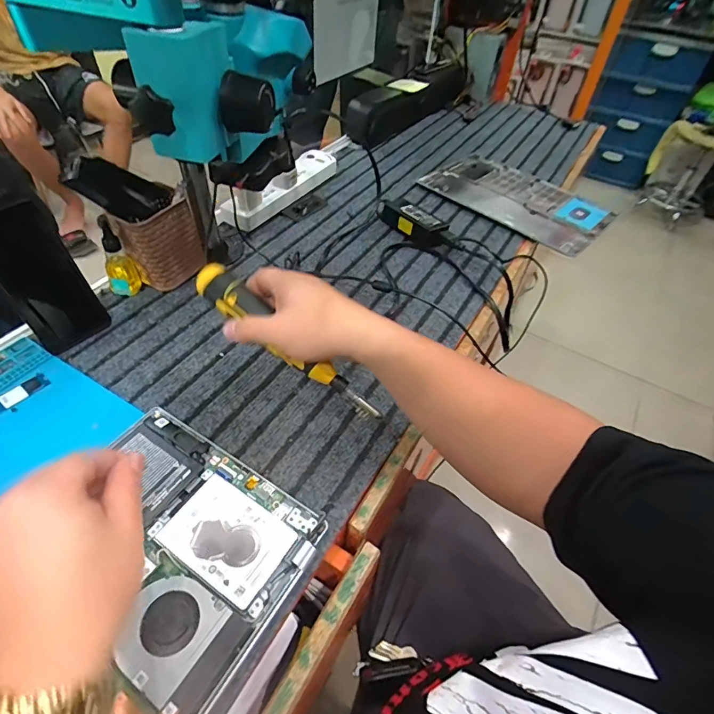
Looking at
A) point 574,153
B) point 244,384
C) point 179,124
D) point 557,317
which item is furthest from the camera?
point 557,317

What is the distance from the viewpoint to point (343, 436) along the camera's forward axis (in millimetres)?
448

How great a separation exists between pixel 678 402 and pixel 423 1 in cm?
154.1

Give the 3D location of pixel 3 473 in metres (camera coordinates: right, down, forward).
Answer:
(-0.330, 0.109, 0.398)

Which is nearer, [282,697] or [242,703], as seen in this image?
[282,697]

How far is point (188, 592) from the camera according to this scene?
0.332m

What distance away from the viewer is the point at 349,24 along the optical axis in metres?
0.766

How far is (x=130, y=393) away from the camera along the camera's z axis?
18.33 inches

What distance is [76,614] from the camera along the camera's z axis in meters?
0.208

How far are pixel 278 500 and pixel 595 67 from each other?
1544 millimetres

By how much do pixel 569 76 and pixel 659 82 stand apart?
1.372 ft

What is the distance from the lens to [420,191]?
0.774m

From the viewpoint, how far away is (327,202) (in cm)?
75.1

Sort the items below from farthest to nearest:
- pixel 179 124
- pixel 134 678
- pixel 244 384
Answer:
pixel 244 384
pixel 179 124
pixel 134 678

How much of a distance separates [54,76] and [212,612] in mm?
2114

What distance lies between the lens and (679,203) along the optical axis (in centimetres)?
196.7

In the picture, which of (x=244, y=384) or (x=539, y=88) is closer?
(x=244, y=384)

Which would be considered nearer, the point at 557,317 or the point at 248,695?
the point at 248,695

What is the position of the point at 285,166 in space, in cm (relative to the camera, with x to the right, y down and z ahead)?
(-9.7, -26.0, 58.1)

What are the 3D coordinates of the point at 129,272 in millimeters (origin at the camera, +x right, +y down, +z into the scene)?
(-300, -112, 562)

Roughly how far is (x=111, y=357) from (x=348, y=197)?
0.474 m

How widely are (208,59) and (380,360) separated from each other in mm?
302

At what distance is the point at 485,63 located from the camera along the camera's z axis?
100.4cm
